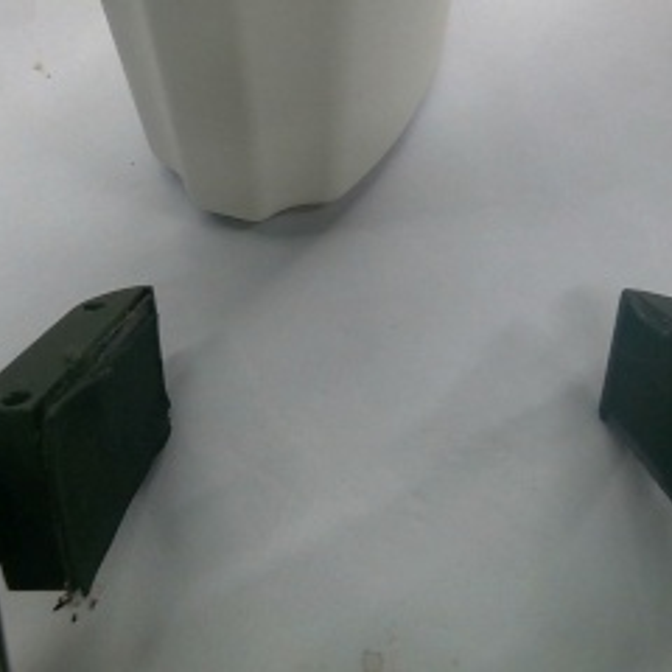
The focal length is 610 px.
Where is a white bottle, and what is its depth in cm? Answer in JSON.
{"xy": [278, 85], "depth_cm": 9.2}
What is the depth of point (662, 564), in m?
0.096
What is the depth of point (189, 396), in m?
0.106
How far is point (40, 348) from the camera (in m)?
0.074
